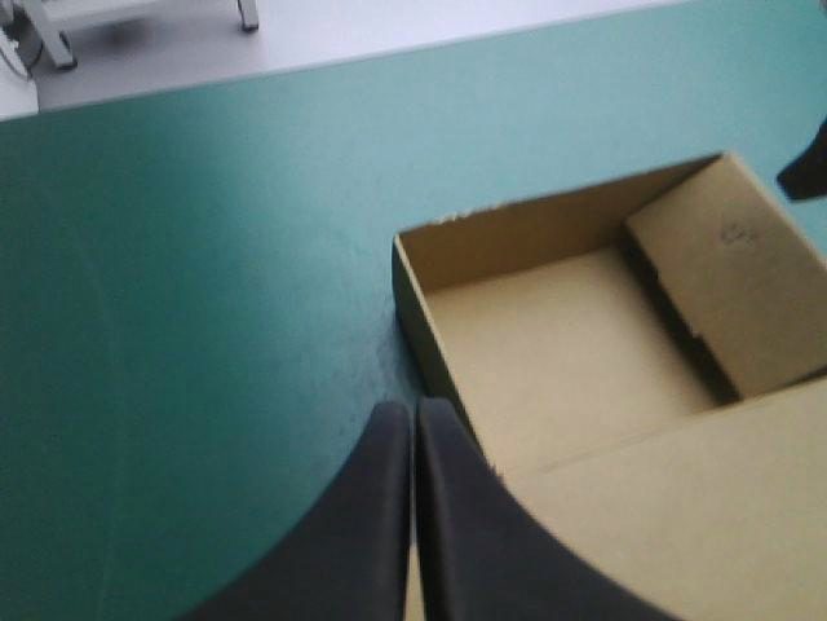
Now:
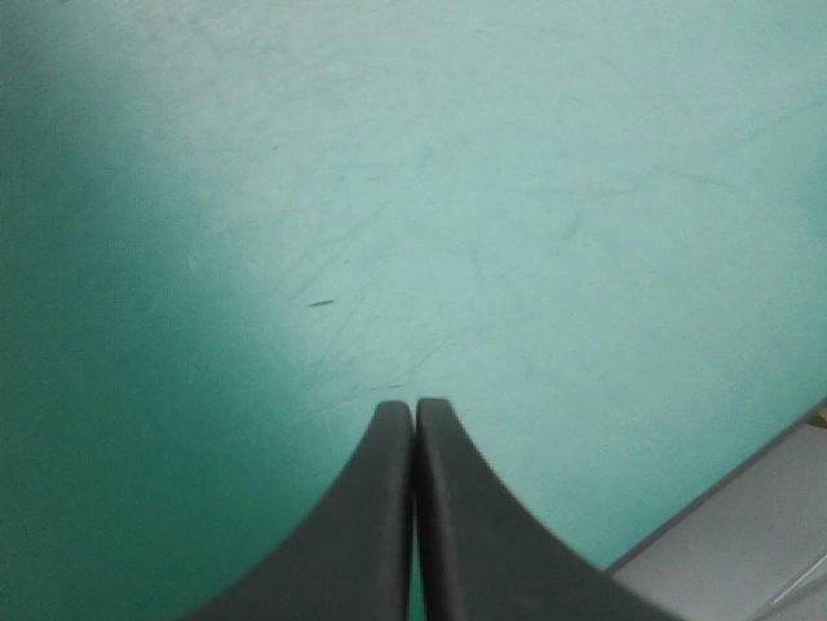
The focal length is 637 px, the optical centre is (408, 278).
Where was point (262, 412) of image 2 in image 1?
out of view
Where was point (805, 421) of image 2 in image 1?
out of view
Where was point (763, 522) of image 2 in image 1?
out of view
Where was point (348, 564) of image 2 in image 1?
on the gripper
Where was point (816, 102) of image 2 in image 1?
out of view
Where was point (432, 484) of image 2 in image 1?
on the gripper
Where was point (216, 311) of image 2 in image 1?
out of view
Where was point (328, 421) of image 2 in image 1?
out of view
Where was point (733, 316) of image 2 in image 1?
out of view
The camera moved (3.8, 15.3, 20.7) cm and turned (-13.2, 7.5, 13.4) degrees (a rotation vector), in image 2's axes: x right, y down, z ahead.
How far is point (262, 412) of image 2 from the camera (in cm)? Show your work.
Same point in image 1: out of view, so can't triangulate
Depth ≈ 19.0 cm
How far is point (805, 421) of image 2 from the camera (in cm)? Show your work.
Same point in image 1: out of view, so can't triangulate
Depth ≈ 19.6 cm
